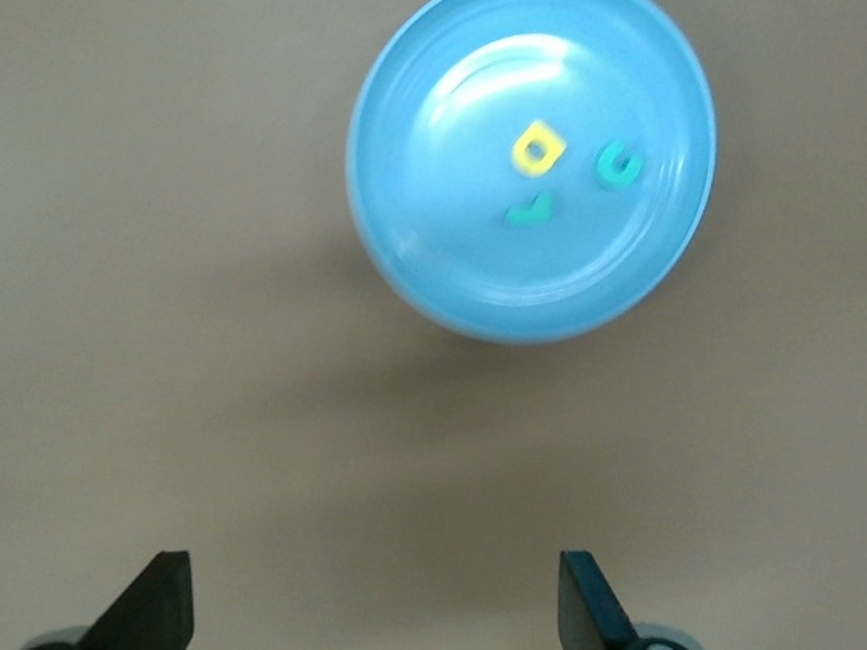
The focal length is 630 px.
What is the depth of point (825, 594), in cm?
44.2
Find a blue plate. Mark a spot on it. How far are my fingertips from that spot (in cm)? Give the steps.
Where the fingertips would meet: pixel (377, 564), depth ≈ 16.4 cm
Blue plate: pixel (428, 258), depth ≈ 36.6 cm
Forward = object depth − fingertip depth = 36.6 − 16.4 = 20.2 cm
Right of the fingertips ≈ 1.7 cm
Down from the fingertips ≈ -10.4 cm
Distance = √(forward² + right² + down²) = √(20.2² + 1.7² + (-10.4)²) = 22.8 cm
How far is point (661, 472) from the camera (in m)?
0.42
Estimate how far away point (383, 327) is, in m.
0.39
